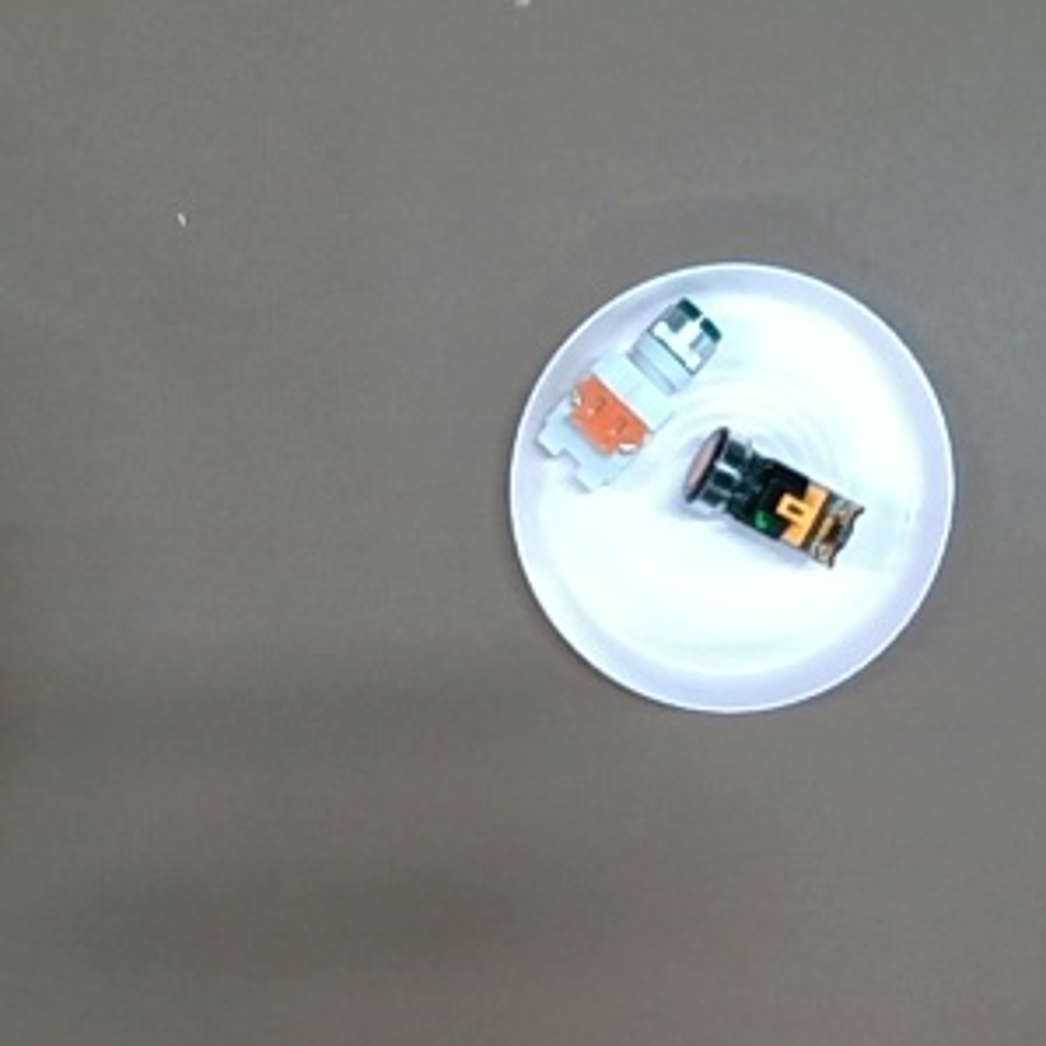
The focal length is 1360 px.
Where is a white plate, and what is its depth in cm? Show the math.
Position in the image: (704, 617)
Edges: (573, 647), (890, 330)
Size in pixels = √((890 - 573)² + (647 - 330)²) = 448 px
Actual size ≈ 18.5 cm
Distance from the camera = focal length × actual size / size in pixels = 1360 × 18.5 / 448 = 56.2 cm
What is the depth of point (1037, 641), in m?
0.588
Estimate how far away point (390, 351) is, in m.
0.572
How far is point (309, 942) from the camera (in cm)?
61.7
